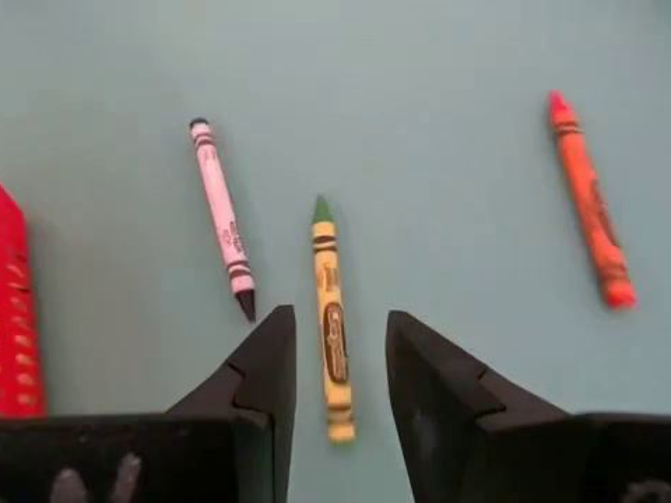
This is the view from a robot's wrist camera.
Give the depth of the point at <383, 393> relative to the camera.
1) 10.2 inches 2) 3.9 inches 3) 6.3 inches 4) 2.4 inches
3
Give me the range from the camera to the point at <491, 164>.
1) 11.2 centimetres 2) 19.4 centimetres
2
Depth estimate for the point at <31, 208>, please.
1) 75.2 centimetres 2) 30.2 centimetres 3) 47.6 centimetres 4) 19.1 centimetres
4
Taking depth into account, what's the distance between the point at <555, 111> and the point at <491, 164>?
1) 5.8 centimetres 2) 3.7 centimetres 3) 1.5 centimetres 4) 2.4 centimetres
2
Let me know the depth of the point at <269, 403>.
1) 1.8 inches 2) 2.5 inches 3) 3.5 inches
2
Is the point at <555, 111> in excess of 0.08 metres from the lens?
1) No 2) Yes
2
